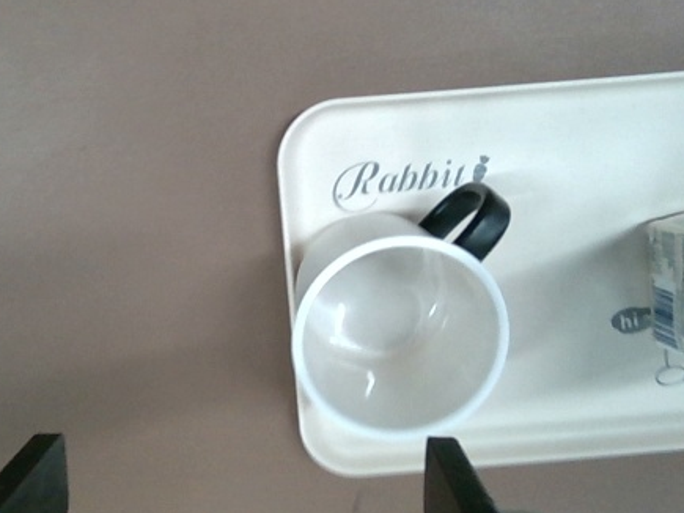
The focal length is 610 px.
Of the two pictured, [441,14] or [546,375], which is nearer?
[441,14]

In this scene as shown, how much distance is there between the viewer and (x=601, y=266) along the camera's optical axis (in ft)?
1.193

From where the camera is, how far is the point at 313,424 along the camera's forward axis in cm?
36.1

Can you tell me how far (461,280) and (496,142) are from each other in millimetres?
80

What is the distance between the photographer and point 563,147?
342 mm

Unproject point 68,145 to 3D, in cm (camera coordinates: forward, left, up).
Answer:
(31.9, 15.0, 6.1)

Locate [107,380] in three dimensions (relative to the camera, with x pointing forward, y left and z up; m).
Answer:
(0.352, 0.139, -0.073)

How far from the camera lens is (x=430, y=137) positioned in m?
0.333

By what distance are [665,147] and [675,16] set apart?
0.068 m

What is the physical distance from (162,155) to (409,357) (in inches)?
7.05

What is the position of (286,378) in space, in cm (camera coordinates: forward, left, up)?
(36.2, 3.3, -7.2)

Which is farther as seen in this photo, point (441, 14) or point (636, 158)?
point (636, 158)

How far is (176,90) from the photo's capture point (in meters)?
0.318

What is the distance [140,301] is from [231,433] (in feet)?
0.322

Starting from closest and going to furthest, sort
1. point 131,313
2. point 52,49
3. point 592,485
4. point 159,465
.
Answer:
point 52,49 < point 131,313 < point 159,465 < point 592,485

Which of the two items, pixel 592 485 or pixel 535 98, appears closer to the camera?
pixel 535 98

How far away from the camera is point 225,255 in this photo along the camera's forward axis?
1.120 feet

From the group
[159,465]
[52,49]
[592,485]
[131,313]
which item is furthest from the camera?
[592,485]

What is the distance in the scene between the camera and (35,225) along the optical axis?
0.327 m

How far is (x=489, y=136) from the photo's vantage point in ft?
1.103

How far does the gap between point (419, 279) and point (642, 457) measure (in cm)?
18.5

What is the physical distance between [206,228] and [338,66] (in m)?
0.114

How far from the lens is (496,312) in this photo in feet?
0.917
